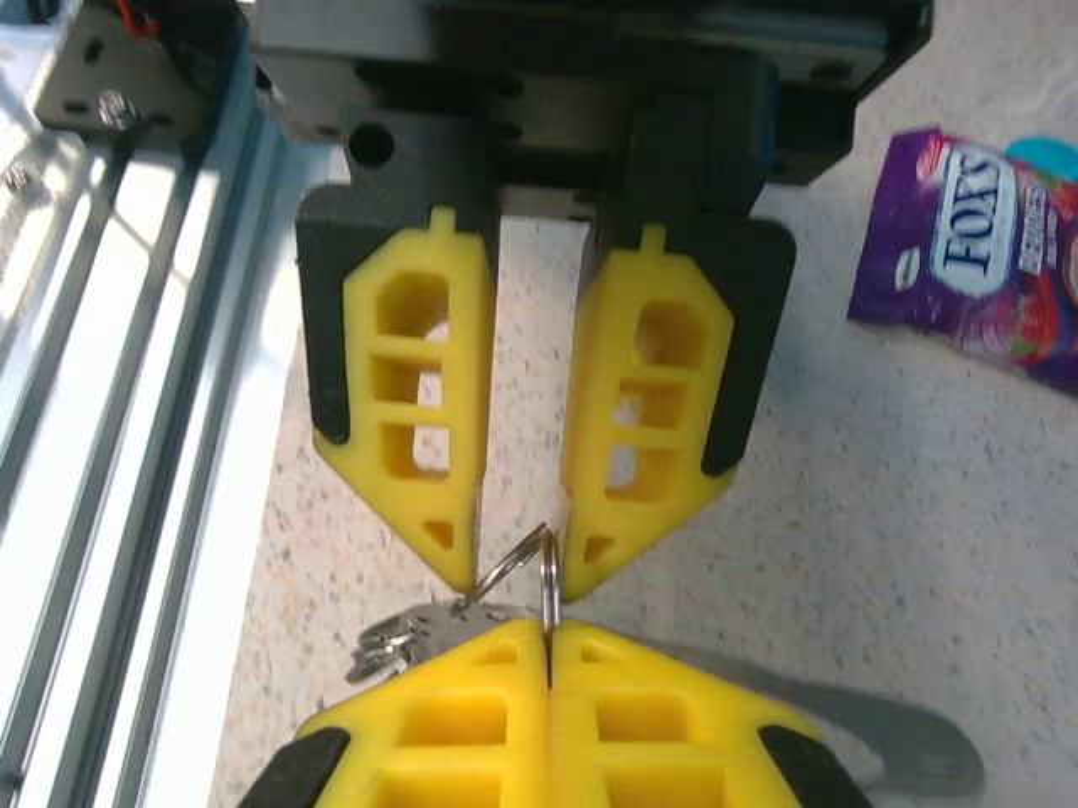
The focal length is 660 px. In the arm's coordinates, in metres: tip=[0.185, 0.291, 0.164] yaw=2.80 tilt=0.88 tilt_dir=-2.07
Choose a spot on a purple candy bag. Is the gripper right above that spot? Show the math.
Purple candy bag: at (971, 243)
Spot straight below the gripper: (470, 677)
Offset right in the image ≈ 0.231 m
Offset up in the image ≈ 0.192 m
Image right, in the arm's axes = (cos(yaw), sin(yaw)) = (cos(2.80), sin(2.80)) = (-0.942, 0.335)
Image up, in the arm's axes = (-sin(yaw), cos(yaw)) = (-0.335, -0.942)
Move = offset right × image right + offset up × image up = 0.231 × (-0.942, 0.335) + 0.192 × (-0.335, -0.942) = (-0.282, -0.103) m
New position = tip + move = (0.185, 0.291) + (-0.282, -0.103) = (-0.097, 0.188) m
Length of the move = √((-0.282)² + (-0.103)²) = 0.300 m
Lined up (within 0.02 m)? 0.300 ≥ 0.02, so no
